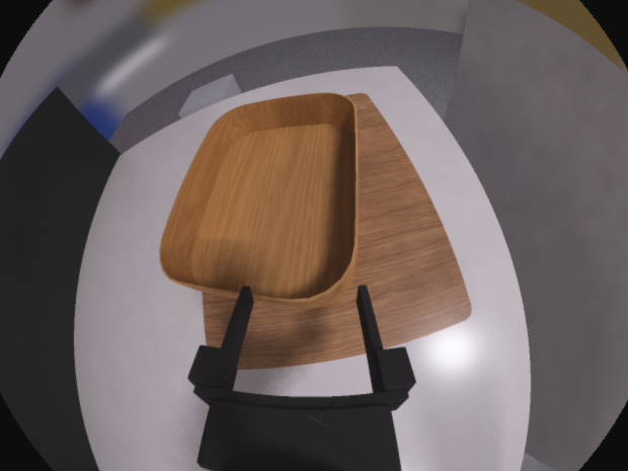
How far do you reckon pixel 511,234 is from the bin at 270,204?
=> 552 millimeters
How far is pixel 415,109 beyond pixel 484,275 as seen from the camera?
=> 127 millimeters
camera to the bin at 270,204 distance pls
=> 298 millimeters
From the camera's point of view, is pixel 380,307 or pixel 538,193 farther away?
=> pixel 538,193
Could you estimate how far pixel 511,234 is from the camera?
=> 386 millimeters
